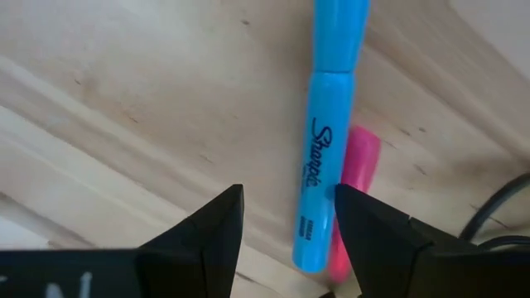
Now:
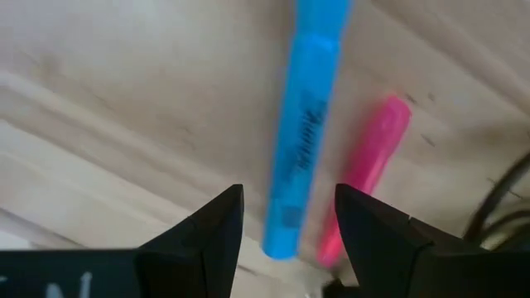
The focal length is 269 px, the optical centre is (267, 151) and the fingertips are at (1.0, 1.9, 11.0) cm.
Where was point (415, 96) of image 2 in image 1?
[407, 129]
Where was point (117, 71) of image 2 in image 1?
[149, 94]
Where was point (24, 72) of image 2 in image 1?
[68, 90]
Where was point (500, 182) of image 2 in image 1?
[483, 208]
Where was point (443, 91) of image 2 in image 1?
[432, 126]
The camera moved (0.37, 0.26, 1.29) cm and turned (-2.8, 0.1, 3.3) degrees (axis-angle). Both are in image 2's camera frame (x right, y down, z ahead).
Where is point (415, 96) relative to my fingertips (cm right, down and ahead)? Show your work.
Same point in image 1: (407, 129)
Lens distortion: small
Corrected for the turn = (407, 129) rotated by (2.8, -0.1, -3.3) degrees = (405, 108)
Disparity in y = 108 − 96 = 12 px
Pixels from centre = 108 − 151 = -43 px
Depth = (focal length × move down − pixels from centre × move ahead) ÷ disparity = (269 × 0.26 − (-43) × 1.29) ÷ 12 = (69.94 − (-55.47)) ÷ 12 = 125.41 ÷ 12 = 10.5 cm
Right of the camera = (x − centre x) × depth ÷ focal length = (415 − 267) × 10.5 ÷ 269 = 5.8 cm
Down from the camera = (y − centre y) × depth ÷ focal length = (96 − 151) × 10.5 ÷ 269 = -2.1 cm
From the fingertips = (right, down, depth) − fingertips = (5.8, -2.1, 10.5) − (1.0, 1.9, 11.0) = (4.8, -4.0, -0.5) cm
Between the fingers? no
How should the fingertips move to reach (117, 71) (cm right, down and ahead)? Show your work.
Same point in image 1: (149, 94)
Lens distortion: small
Corrected for the turn = (149, 94) rotated by (2.8, -0.1, -3.3) degrees = (144, 87)
Disparity in x = 144 − 117 = 27 px
Pixels from centre = 144 − 267 = -123 px
Depth = (focal length × move right − pixels from centre × move ahead) ÷ disparity = (269 × 0.37 − (-123) × 1.29) ÷ 27 = (99.53 − (-158.67)) ÷ 27 = 258.2 ÷ 27 = 9.6 cm
Right of the camera = (x − centre x) × depth ÷ focal length = (117 − 267) × 9.6 ÷ 269 = -5.4 cm
Down from the camera = (y − centre y) × depth ÷ focal length = (71 − 151) × 9.6 ÷ 269 = -2.9 cm
From the fingertips = (right, down, depth) − fingertips = (-5.4, -2.9, 9.6) − (1.0, 1.9, 11.0) = (-6.4, -4.8, -1.4) cm
Between the fingers? no
